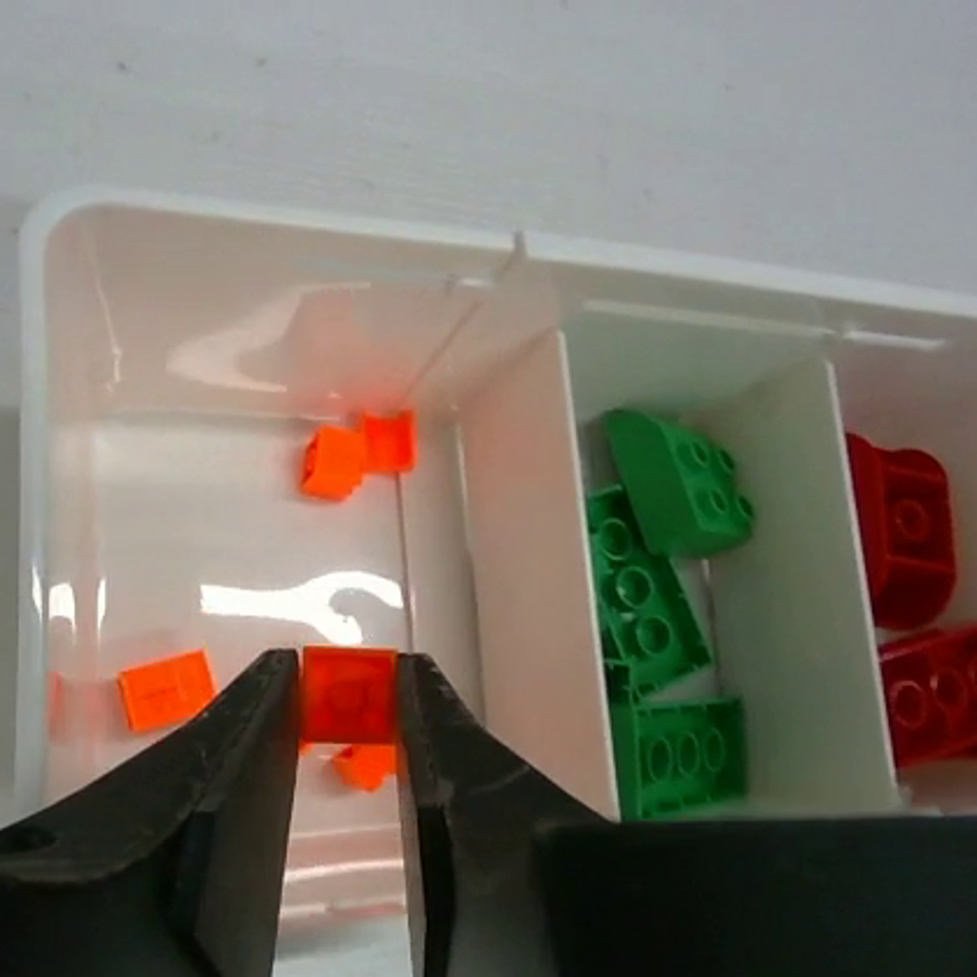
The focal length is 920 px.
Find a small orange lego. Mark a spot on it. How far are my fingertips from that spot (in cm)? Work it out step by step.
Where the fingertips would meet: at (359, 672), depth ≈ 14.9 cm
Small orange lego: at (169, 689), depth ≈ 23.1 cm
Ahead = object depth − fingertip depth = 23.1 − 14.9 = 8.2 cm
Right of the fingertips ≈ -5.1 cm
Down from the fingertips ≈ 1.3 cm
Straight-line distance = √(ahead² + right² + down²) = √(8.2² + (-5.1)² + 1.3²) = 9.7 cm
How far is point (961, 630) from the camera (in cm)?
26.1
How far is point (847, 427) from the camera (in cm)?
30.3
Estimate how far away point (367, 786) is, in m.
0.252
